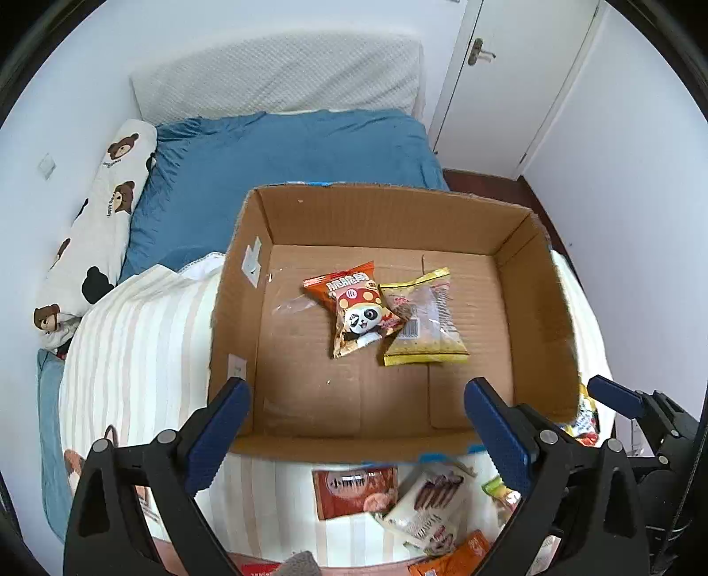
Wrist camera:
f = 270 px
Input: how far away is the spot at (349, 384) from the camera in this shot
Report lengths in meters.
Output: 0.29
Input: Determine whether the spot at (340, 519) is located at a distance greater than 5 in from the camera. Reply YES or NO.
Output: YES
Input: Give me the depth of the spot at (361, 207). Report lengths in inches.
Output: 11
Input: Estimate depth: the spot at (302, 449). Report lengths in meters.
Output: 0.20
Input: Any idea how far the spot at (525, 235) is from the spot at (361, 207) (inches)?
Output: 8
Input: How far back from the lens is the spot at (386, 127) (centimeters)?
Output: 105
